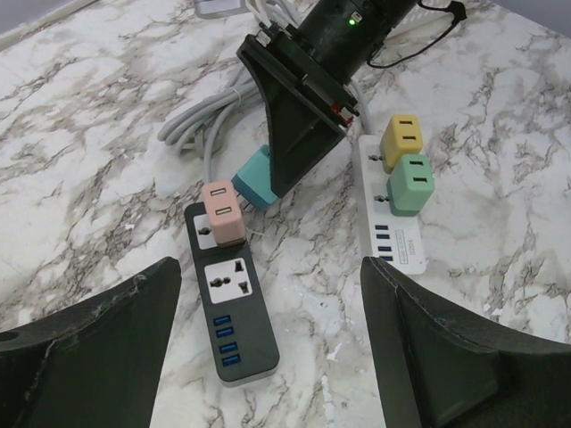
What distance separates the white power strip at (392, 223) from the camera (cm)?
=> Depth: 36.0 cm.
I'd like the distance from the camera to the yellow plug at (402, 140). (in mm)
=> It's about 352 mm away.
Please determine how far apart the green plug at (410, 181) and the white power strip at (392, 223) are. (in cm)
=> Looks like 4.8 cm.
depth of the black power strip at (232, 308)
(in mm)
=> The black power strip at (232, 308) sits about 309 mm away.
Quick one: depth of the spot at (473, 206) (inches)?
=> It's 16.3 in away.
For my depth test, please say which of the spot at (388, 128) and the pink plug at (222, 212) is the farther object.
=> The spot at (388, 128) lies farther out.
